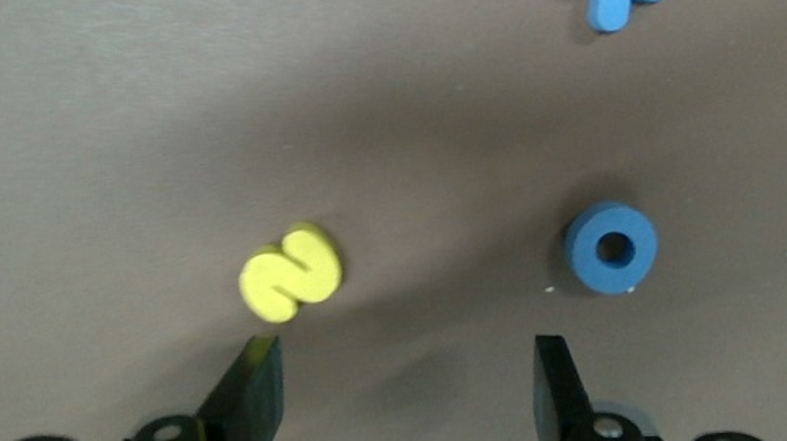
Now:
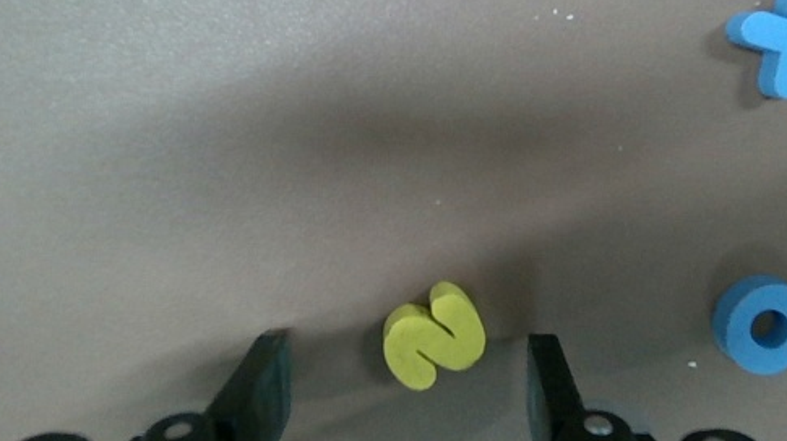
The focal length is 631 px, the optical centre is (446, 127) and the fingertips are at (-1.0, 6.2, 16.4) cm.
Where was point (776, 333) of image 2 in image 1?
[622, 253]
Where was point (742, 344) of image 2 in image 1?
[589, 266]
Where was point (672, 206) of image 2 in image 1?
[518, 141]
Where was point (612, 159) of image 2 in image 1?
[459, 101]
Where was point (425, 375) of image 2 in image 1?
[284, 308]
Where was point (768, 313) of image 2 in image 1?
[612, 235]
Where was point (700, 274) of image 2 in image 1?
[550, 203]
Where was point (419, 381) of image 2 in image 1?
[278, 314]
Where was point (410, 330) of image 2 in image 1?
[265, 266]
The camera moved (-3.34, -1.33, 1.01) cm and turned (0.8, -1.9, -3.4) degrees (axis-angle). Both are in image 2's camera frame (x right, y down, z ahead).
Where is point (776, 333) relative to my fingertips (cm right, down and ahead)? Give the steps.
Same point in image 1: (622, 253)
Lens distortion: small
Corrected for the turn = (622, 253) rotated by (-0.8, 1.9, 3.4) degrees = (637, 274)
Parallax in x = 637 − 776 = -139 px
Pixels from centre = 637 − 446 = 191 px
Depth = (focal length × move right − pixels from centre × move ahead) ÷ parallax = (631 × (-3.34) − 191 × 1.01) ÷ (-139) = (-2107.54 − 192.91) ÷ (-139) = -2300.45 ÷ (-139) = 16.5 cm
Right of the camera = (x − centre x) × depth ÷ focal length = (776 − 446) × 16.5 ÷ 631 = 8.6 cm
Down from the camera = (y − centre y) × depth ÷ focal length = (333 − 127) × 16.5 ÷ 631 = 5.4 cm
From the fingertips = (right, down, depth) − fingertips = (8.6, 5.4, 16.5) − (-1.0, 6.2, 16.4) = (9.6, -0.8, 0.1) cm
If I closed now, would that point be between the fingertips? no
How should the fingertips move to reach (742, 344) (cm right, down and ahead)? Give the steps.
Same point in image 1: (589, 266)
Lens distortion: small
Corrected for the turn = (589, 266) rotated by (-0.8, 1.9, 3.4) degrees = (603, 285)
Parallax in x = 603 − 742 = -139 px
Pixels from centre = 603 − 446 = 157 px
Depth = (focal length × move right − pixels from centre × move ahead) ÷ parallax = (631 × (-3.34) − 157 × 1.01) ÷ (-139) = (-2107.54 − 158.57) ÷ (-139) = -2266.11 ÷ (-139) = 16.3 cm
Right of the camera = (x − centre x) × depth ÷ focal length = (742 − 446) × 16.3 ÷ 631 = 7.6 cm
Down from the camera = (y − centre y) × depth ÷ focal length = (344 − 127) × 16.3 ÷ 631 = 5.6 cm
From the fingertips = (right, down, depth) − fingertips = (7.6, 5.6, 16.3) − (-1.0, 6.2, 16.4) = (8.6, -0.6, -0.1) cm
If I closed now, would that point be between the fingertips? no
